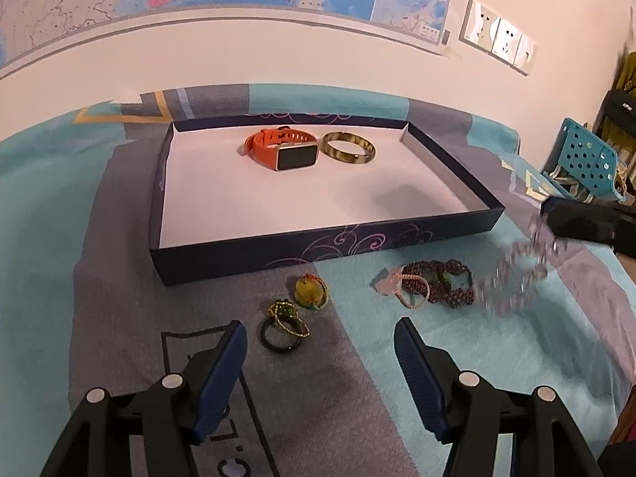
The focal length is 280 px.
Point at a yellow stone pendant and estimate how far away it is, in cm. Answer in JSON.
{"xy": [311, 293], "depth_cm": 16.4}
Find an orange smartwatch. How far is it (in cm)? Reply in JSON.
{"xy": [283, 154], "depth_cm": 24.3}
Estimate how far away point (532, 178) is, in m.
0.42
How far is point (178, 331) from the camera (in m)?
0.14
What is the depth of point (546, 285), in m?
0.22
